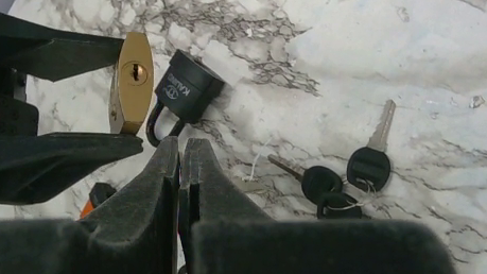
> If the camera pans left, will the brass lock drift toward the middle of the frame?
Yes.
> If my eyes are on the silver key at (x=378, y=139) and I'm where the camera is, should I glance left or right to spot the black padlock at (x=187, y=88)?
Left.
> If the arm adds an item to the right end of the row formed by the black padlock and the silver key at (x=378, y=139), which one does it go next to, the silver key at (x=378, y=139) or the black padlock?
The silver key.
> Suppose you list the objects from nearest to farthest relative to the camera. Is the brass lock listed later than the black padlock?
No.
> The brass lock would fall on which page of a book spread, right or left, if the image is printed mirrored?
Right.
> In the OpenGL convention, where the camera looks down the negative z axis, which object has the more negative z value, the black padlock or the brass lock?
The black padlock.
